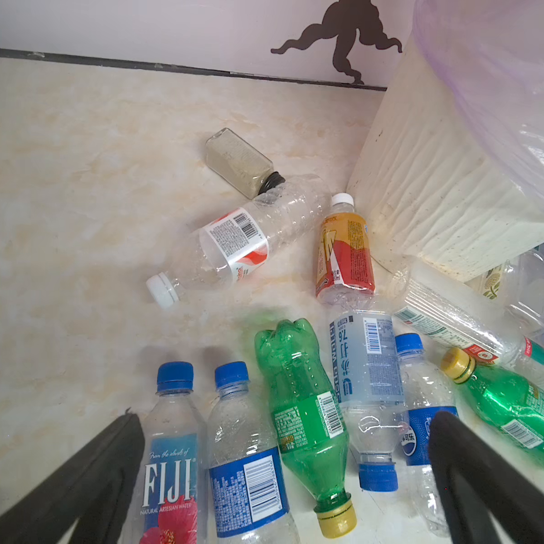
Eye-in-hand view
- Hey, is the hand aimed at the red-and-white label near 236,235 to within about 3 cm? Yes or no?
- No
- Left/right offset of the green bottle near 306,414 with respect to the end effector in centimeters?
- 2.0 cm right
